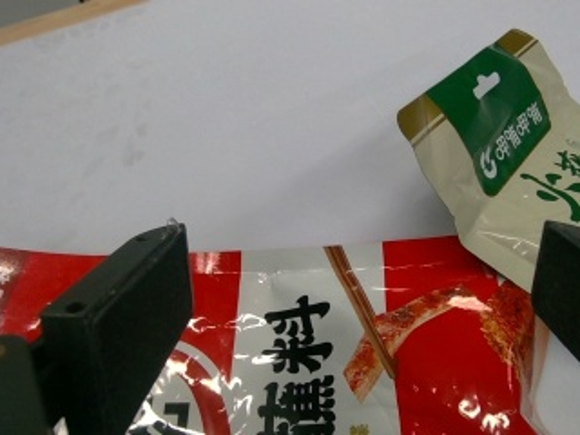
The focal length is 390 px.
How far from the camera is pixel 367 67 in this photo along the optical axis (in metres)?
0.244

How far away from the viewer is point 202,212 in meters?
0.197

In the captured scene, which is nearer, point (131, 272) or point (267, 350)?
point (131, 272)

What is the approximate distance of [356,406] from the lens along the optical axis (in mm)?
122

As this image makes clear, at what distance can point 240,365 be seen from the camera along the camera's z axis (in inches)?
5.62

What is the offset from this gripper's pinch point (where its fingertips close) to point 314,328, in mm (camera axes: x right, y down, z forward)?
(-10, 33, 29)

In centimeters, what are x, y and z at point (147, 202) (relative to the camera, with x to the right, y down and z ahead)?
(-7.2, -0.8, 20.7)

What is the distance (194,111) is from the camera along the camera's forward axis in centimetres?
24.4

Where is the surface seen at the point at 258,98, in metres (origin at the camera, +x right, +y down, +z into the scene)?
(-0.019, -0.072, 0.242)

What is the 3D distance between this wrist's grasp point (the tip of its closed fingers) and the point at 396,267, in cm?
4.0

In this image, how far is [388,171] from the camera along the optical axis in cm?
19.3

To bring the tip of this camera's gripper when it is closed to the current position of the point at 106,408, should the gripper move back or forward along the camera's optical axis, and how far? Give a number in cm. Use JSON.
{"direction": "back", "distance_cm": 4.8}

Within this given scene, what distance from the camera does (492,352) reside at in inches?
4.41

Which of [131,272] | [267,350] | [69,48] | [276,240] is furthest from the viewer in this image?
[69,48]

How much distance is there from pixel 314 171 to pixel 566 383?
137 mm

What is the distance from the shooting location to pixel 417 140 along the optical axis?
129 mm

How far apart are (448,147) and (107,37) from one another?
0.944 ft

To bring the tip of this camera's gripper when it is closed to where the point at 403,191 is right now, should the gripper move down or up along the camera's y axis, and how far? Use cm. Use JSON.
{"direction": "up", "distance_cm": 2.0}

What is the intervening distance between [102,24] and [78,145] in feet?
0.469

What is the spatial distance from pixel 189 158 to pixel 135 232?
0.051 meters

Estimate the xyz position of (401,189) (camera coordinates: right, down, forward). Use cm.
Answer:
(5.4, -1.3, 18.6)

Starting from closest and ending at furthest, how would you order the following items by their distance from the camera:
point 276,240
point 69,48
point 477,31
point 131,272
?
point 131,272, point 276,240, point 477,31, point 69,48

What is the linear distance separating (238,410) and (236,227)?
0.082 metres

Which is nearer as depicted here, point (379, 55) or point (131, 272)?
point (131, 272)

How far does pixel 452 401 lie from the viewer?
0.359 ft

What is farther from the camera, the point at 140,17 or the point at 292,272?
the point at 140,17

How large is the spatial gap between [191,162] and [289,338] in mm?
118
